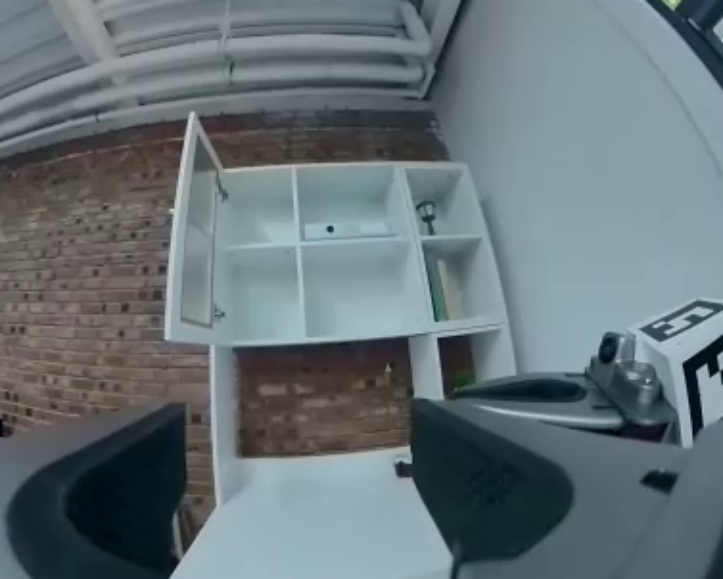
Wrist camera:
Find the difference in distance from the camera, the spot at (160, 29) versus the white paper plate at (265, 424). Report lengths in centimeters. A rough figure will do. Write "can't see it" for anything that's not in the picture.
can't see it
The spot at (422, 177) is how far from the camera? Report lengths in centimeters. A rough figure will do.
120 centimeters
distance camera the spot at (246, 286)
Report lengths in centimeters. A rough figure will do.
116 centimeters
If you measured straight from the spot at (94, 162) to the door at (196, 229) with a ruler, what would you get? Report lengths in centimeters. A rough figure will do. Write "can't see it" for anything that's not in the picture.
139 centimeters
